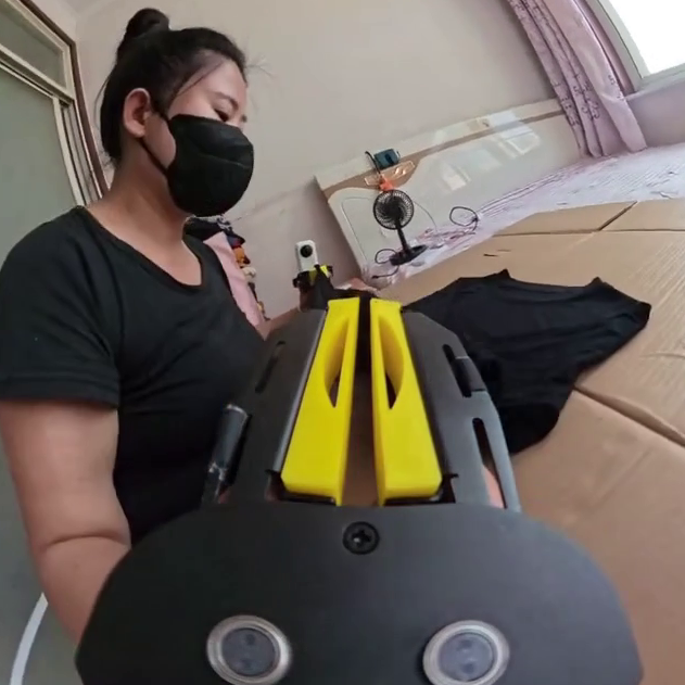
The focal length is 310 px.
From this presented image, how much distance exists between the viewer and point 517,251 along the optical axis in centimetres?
81.7

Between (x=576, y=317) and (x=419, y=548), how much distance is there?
0.462 metres

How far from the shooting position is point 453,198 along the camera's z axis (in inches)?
69.17

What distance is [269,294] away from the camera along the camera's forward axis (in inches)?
75.58

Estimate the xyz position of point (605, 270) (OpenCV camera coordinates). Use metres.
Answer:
(0.511, -0.124, 0.446)

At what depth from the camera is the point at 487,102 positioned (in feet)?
5.435

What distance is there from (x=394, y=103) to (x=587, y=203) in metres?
1.428

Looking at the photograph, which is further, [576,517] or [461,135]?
[461,135]

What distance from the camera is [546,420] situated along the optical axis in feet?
0.858

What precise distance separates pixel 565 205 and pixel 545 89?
1.715 meters

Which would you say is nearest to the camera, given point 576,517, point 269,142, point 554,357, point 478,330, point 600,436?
point 576,517

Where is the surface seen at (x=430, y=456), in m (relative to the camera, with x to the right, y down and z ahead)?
(0.020, 0.027, 0.067)

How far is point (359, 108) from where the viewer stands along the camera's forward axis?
163.1 centimetres

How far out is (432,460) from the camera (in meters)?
0.066

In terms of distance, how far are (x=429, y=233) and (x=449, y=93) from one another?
1.147 meters

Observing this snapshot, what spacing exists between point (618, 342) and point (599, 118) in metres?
2.686

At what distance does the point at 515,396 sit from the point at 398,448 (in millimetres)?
299

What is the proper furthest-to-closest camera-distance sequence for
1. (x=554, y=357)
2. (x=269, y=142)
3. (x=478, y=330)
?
(x=269, y=142), (x=478, y=330), (x=554, y=357)

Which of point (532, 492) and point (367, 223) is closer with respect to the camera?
point (532, 492)

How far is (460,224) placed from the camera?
1610 millimetres

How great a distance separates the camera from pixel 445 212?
175.5 centimetres

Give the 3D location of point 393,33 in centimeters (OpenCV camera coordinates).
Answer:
(33.6, -222.7, 146.4)

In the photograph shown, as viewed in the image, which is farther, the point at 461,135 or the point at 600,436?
the point at 461,135
